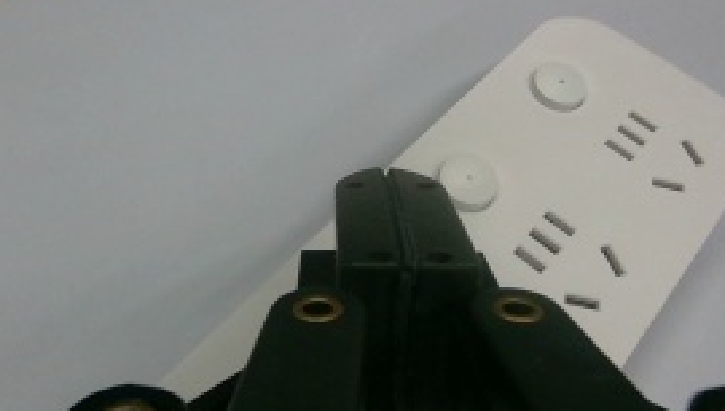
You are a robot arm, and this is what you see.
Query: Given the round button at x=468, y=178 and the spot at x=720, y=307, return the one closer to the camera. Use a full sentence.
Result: Of the round button at x=468, y=178 and the spot at x=720, y=307, the camera is closer to the round button at x=468, y=178.
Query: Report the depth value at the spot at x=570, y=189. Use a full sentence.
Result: In this image, the depth of the spot at x=570, y=189 is roughly 14.4 centimetres.
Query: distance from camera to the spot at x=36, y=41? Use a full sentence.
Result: The camera is separated from the spot at x=36, y=41 by 19.6 centimetres.
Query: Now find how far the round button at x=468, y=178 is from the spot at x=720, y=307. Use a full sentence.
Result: Taking depth into account, the spot at x=720, y=307 and the round button at x=468, y=178 are 9.0 centimetres apart.
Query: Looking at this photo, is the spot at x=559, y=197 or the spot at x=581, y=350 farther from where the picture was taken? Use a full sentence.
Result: As for the spot at x=559, y=197 and the spot at x=581, y=350, the farther away is the spot at x=559, y=197.
